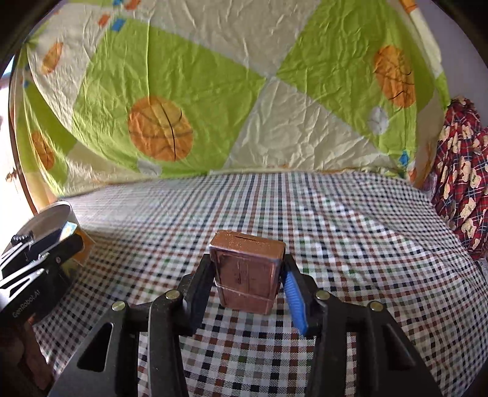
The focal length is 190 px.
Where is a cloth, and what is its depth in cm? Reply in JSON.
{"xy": [370, 237], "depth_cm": 21.6}
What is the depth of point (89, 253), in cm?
22.0
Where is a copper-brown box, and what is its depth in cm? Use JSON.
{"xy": [248, 262], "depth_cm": 10.4}
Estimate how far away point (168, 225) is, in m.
0.276
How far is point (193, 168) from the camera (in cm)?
40.7
